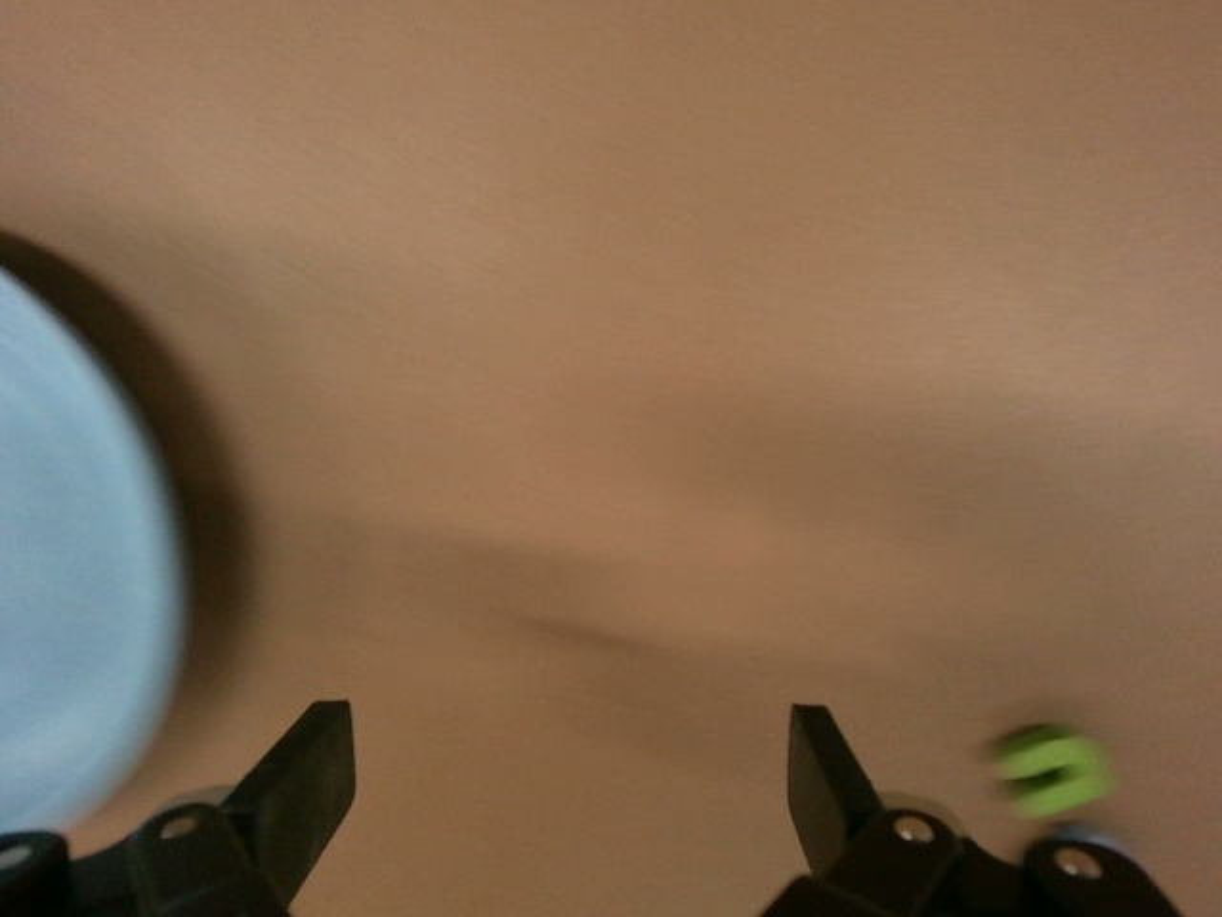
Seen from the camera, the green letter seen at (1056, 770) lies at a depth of 8.9 in.
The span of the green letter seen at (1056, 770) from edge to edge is 1.2 in.
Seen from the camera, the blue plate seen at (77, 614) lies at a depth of 9.0 in.
